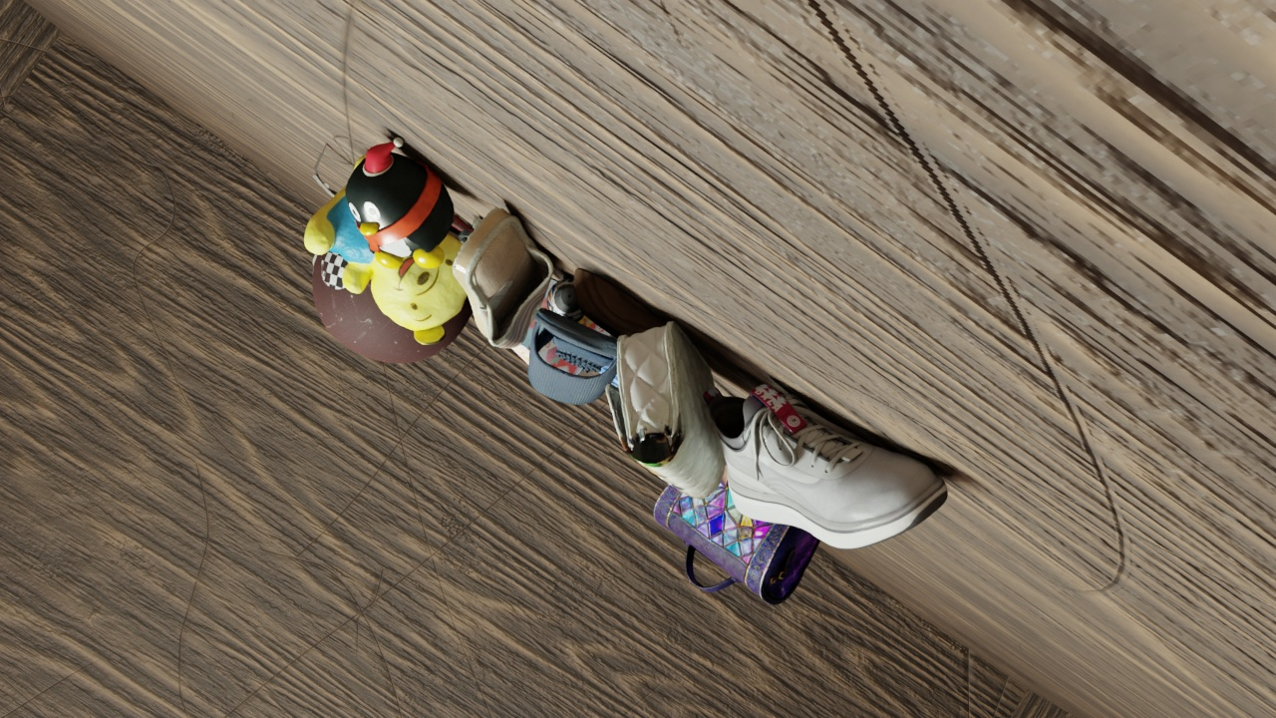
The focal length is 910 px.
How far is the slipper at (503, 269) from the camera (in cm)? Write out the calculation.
Opposite edges: (462, 244), (528, 329)
Actual span across the line of sight ≈ 11.0 cm
Span in pixels = sqrt((528 - 462)^2 + (329 - 244)^2) = 108 px
Distance from the camera = focal length * actual span / span in pixels = 910 * 11.0 / 108 = 92.7 cm
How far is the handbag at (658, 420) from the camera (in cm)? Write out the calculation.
Opposite edges: (653, 327), (695, 498)
Actual span across the line of sight ≈ 17.2 cm
Span in pixels = sqrt((695 - 653)^2 + (498 - 327)^2) = 176 px
Distance from the camera = focal length * actual span / span in pixels = 910 * 17.2 / 176 = 88.9 cm
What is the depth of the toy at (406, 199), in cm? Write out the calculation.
Opposite edges: (376, 144), (431, 251)
Actual span across the line of sight ≈ 12.0 cm
Span in pixels = sqrt((431 - 376)^2 + (251 - 144)^2) = 120 px
Distance from the camera = focal length * actual span / span in pixels = 910 * 12.0 / 120 = 91.0 cm
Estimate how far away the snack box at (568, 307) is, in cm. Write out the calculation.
Opposite edges: (509, 349), (576, 299)
Actual span across the line of sight ≈ 10.3 cm
Span in pixels = sqrt((576 - 509)^2 + (349 - 299)^2) = 84 px
Distance from the camera = focal length * actual span / span in pixels = 910 * 10.3 / 84 = 111.6 cm
